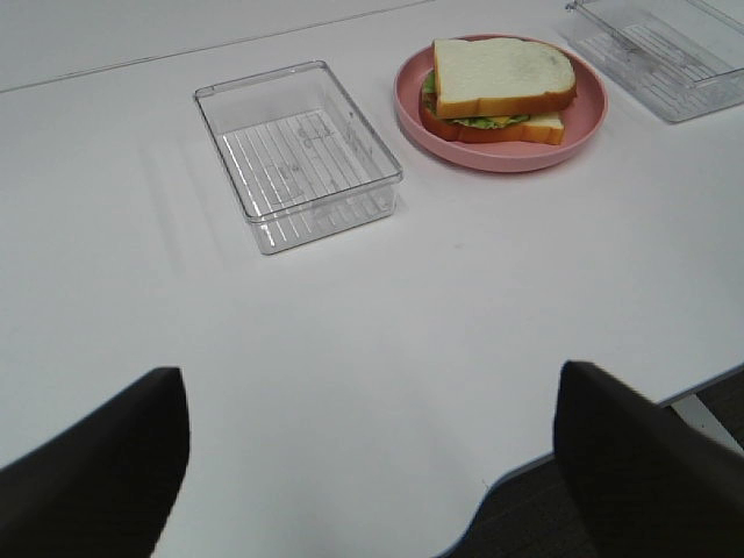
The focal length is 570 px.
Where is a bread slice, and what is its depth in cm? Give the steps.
Pixel: (502, 74)
Endpoints: (436, 79), (573, 74)
Size in pixels = sqrt((573 - 436)^2 + (79 - 74)^2) = 137 px
Actual size: about 13.0 cm
Depth = focal length * actual size / size in pixels = 570 * 13.0 / 137 = 54.1 cm
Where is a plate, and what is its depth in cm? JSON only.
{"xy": [582, 116], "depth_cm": 56.9}
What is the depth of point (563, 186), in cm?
52.5
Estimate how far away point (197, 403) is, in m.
0.39
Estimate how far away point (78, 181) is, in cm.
52.9
